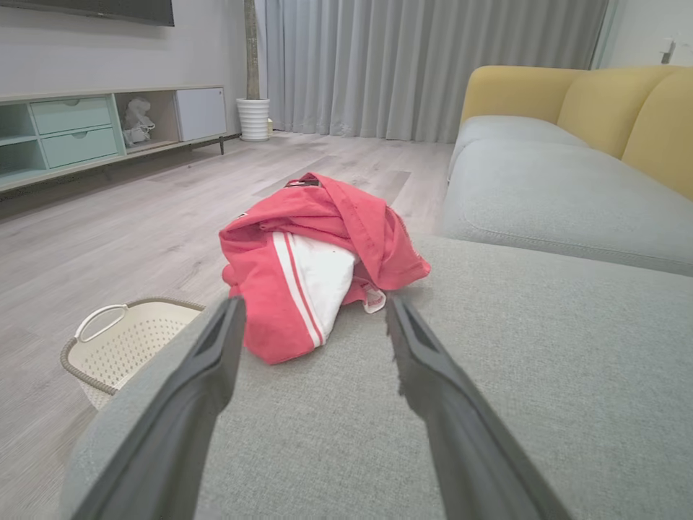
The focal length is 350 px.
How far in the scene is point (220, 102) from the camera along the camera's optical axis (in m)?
2.589

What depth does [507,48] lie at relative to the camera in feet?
10.800

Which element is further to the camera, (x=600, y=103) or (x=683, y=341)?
(x=600, y=103)

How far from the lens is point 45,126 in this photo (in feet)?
4.828

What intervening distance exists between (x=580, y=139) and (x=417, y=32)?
84.96 inches

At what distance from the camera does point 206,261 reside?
1.192m

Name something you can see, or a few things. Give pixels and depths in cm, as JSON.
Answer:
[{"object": "garment", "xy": [314, 256], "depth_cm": 32.4}, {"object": "basket", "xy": [129, 347], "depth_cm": 69.9}]

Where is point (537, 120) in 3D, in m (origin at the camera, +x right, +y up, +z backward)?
(1.266, 0.929, -2.481)

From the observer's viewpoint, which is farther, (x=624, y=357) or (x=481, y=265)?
(x=481, y=265)

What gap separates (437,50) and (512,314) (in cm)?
374.1

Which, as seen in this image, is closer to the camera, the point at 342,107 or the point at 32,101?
the point at 32,101

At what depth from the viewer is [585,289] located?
15.53 inches

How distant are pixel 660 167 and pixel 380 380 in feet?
4.520

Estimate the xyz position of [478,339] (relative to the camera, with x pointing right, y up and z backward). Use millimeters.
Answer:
(113, -68, -311)

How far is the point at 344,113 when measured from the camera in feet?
12.679

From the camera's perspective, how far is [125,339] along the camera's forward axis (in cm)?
69.2

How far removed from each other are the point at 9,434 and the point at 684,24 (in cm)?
295.4

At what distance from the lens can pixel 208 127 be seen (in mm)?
2515
